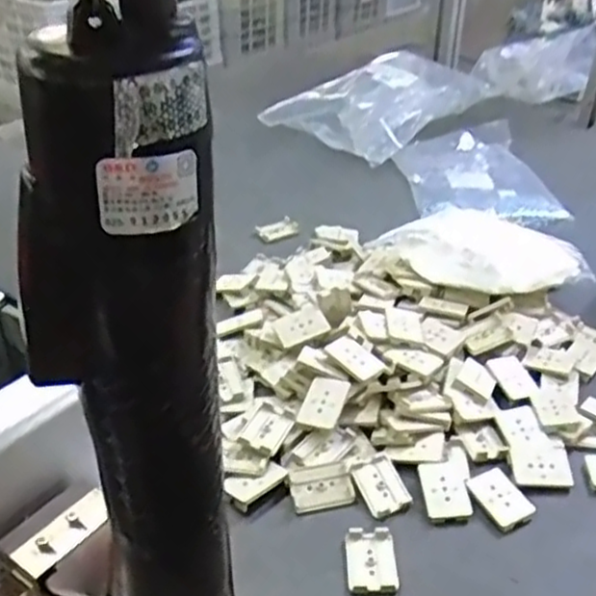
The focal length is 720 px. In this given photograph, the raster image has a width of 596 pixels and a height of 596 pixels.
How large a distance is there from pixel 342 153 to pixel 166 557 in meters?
0.65

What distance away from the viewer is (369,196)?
0.76m

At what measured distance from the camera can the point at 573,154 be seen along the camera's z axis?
2.909ft

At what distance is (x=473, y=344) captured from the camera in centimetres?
53.1

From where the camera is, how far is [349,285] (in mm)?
587

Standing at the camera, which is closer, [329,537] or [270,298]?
[329,537]

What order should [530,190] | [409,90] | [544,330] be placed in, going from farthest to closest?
[409,90], [530,190], [544,330]

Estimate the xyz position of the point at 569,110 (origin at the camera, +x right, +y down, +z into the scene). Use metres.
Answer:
(0.377, -0.260, 0.992)

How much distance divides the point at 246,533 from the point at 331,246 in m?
0.30

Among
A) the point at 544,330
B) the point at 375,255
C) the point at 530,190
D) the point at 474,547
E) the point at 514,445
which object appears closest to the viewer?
the point at 474,547

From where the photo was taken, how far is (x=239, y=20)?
2.26m

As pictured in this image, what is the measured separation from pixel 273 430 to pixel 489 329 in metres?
0.18

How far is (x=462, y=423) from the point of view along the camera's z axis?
1.574ft

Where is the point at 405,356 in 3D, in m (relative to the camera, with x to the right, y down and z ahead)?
(0.077, 0.042, 0.513)

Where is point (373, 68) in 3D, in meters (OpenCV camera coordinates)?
(0.089, -0.269, 0.856)

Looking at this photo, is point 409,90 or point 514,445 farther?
point 409,90

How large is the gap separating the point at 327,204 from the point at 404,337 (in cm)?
25.2

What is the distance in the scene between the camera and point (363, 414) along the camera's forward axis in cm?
47.9

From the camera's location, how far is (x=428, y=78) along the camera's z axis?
36.48 inches

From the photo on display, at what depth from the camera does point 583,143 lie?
0.90 metres

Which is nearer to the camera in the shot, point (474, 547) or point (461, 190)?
point (474, 547)

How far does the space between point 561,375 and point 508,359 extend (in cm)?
4.0

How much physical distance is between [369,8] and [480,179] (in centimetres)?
188.9
